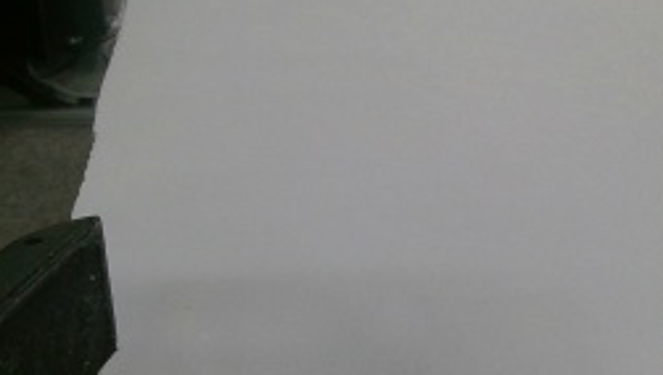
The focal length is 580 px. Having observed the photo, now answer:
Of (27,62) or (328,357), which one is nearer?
(328,357)

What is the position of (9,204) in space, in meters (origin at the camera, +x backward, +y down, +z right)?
(-1.302, 0.040, -0.735)

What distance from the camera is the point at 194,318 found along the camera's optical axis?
215 millimetres

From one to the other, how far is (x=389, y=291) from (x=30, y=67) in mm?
1438

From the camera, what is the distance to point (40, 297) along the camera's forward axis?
73mm

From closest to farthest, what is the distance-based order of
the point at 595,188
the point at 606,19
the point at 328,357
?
the point at 328,357 < the point at 595,188 < the point at 606,19

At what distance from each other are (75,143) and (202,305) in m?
1.394

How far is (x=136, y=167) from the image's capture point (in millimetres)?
268

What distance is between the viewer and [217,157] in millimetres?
279

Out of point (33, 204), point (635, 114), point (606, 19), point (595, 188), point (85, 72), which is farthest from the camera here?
point (85, 72)

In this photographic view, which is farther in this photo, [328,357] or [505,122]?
[505,122]

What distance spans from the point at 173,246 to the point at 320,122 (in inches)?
4.18

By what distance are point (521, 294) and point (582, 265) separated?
0.036 m

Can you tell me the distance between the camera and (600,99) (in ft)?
1.115

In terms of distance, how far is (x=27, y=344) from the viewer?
0.070 metres

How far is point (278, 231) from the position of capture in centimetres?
25.0

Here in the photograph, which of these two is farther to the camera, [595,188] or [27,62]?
[27,62]

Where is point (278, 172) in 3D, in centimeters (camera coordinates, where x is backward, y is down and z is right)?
(-27.5, -0.7, -2.5)

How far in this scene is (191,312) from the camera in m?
0.217

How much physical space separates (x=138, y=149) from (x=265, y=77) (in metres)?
0.085

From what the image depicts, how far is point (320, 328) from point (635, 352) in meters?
0.124

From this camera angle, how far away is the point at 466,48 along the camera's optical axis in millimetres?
365

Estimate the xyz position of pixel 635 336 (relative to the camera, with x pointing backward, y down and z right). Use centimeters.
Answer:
(-22.6, 6.0, 12.2)
